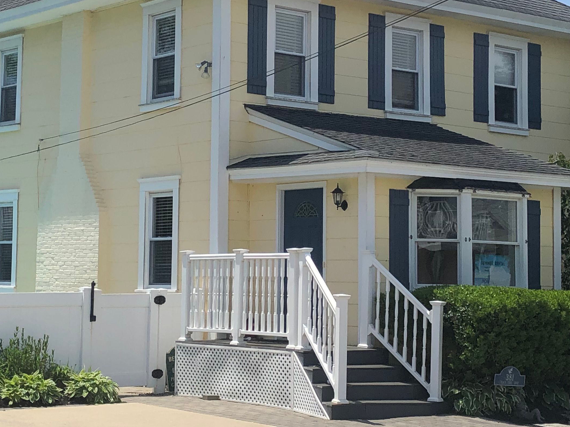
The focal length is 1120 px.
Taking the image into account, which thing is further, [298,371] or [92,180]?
[92,180]

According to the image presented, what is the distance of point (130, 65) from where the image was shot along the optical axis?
18704mm

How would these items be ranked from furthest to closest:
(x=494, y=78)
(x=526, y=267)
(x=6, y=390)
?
(x=494, y=78) > (x=526, y=267) > (x=6, y=390)

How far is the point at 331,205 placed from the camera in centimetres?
1601

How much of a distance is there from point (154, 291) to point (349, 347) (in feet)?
10.4

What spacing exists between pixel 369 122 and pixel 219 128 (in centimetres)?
264

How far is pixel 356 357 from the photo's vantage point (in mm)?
14947

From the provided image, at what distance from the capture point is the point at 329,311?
46.2 ft

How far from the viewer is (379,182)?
1565 centimetres

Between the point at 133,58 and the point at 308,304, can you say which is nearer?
the point at 308,304

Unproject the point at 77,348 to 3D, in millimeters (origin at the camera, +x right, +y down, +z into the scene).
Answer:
(-2926, 1897, 15807)

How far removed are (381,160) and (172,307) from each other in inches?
156

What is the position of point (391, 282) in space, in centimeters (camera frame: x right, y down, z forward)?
(142, 92, 1512)

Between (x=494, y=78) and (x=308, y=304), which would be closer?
(x=308, y=304)

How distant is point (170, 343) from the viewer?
16.5 m

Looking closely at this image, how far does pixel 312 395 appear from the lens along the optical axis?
1392 centimetres

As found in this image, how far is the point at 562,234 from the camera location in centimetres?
1852

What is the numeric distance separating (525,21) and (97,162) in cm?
811

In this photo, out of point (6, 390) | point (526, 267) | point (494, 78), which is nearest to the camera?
point (6, 390)

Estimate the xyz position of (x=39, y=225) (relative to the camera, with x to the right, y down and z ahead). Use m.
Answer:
(-4.43, 0.22, 20.19)

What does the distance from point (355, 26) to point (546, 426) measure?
750cm

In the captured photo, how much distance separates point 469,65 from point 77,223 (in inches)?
295

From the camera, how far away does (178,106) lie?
1768 cm
